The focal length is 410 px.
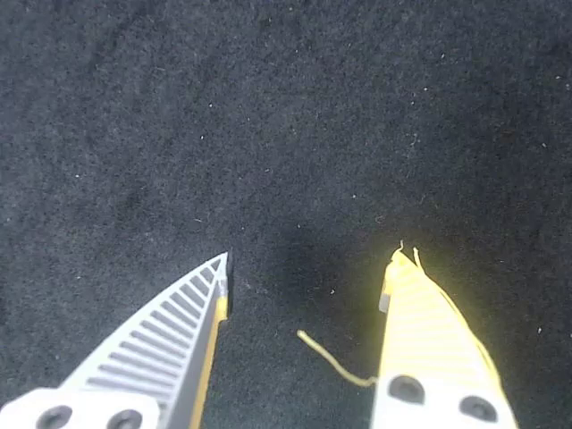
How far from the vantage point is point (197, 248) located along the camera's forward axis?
15.8 centimetres

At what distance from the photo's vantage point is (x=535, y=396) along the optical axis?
0.545 feet

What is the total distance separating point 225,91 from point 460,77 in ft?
0.292

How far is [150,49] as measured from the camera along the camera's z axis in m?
0.151

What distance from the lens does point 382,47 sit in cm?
15.3

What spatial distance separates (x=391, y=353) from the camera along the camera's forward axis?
8.9cm

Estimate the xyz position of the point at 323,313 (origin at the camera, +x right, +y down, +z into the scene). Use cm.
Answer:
(1.9, 4.1, 16.1)

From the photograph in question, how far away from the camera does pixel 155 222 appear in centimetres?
15.7

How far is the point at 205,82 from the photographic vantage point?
0.153 meters

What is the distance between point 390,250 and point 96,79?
12.9 cm

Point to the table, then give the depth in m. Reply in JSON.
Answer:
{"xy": [269, 107], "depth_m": 0.154}

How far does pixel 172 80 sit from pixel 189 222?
0.053m

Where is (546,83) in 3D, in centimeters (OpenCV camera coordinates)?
(10.3, -4.8, 15.5)

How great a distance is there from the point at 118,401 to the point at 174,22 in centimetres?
13.0

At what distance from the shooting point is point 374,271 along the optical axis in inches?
6.30
